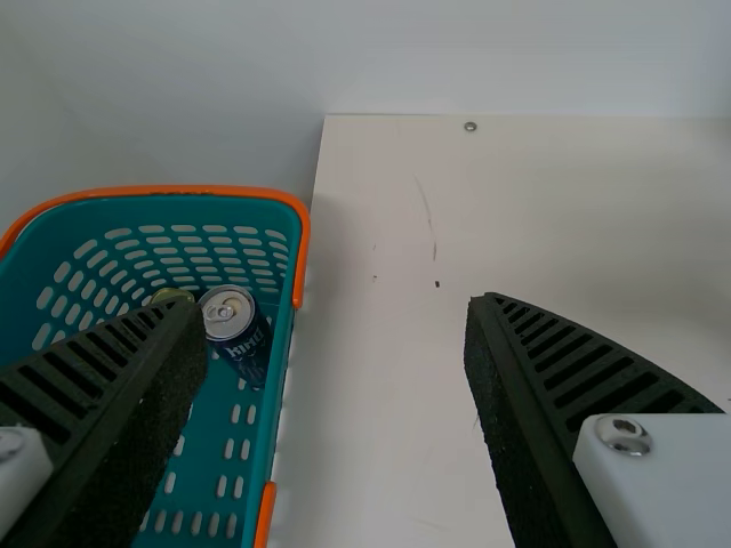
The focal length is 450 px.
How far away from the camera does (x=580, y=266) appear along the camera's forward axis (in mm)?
412

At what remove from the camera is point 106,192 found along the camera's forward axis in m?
0.431

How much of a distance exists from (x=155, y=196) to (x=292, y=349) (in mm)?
203

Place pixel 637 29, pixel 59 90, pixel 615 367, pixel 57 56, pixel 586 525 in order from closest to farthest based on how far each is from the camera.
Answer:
pixel 586 525 < pixel 615 367 < pixel 637 29 < pixel 57 56 < pixel 59 90

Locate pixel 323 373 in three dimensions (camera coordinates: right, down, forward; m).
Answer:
(-0.035, 0.090, 0.374)

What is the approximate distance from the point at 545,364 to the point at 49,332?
0.461 m

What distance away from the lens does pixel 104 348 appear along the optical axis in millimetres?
94

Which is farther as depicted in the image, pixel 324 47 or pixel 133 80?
pixel 133 80

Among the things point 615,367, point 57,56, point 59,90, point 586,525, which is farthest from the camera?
point 59,90

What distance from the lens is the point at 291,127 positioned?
1.780 feet

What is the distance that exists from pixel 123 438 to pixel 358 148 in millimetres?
451

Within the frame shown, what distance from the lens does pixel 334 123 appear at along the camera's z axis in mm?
516

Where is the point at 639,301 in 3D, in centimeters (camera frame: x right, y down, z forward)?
(24.3, 3.1, 39.3)

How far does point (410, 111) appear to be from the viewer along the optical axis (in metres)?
0.513

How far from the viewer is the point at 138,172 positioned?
2.058 ft

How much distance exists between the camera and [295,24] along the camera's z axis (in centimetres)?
43.4

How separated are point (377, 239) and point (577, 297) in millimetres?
190

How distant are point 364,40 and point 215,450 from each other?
0.456m

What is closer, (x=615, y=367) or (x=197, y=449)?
(x=615, y=367)

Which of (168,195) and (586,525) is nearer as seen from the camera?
(586,525)

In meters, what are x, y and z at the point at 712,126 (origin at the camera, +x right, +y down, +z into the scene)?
(0.385, -0.156, 0.490)

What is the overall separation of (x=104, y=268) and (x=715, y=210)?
62.7 cm

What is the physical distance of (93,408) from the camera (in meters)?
0.078
